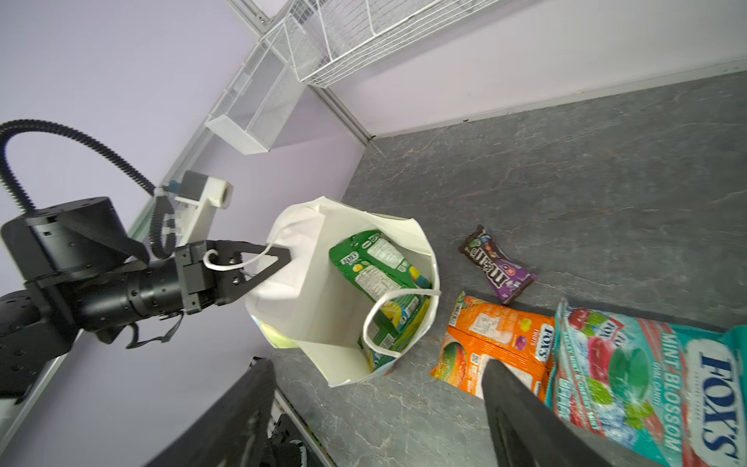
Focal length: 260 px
Am I, at my fingertips, closer than 50 centimeters to the brown-purple packet at pixel <509, 278>? (Y/N)
Y.
how far sideways is the green packet at pixel <367, 258> from the tool tip
(Unit: cm)
About 1.3 centimeters to the left, I think.
Teleop check — nudging the hand 30 centimeters forward, would it still be short of the green packet at pixel <367, 258>? (Y/N)
N.
